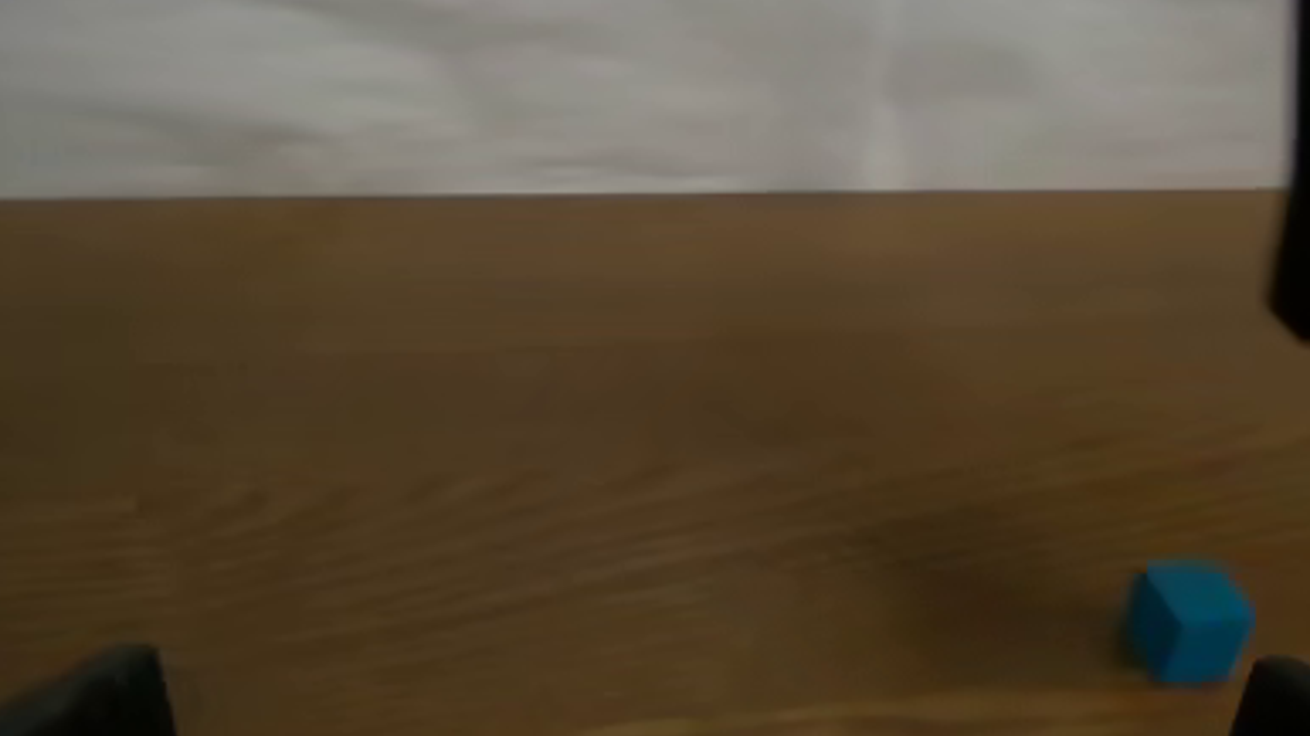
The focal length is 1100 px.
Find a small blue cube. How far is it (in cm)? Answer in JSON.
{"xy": [1192, 618], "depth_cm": 33.6}
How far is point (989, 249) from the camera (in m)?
0.62
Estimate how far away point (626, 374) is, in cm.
47.6
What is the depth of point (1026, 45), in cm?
65.2
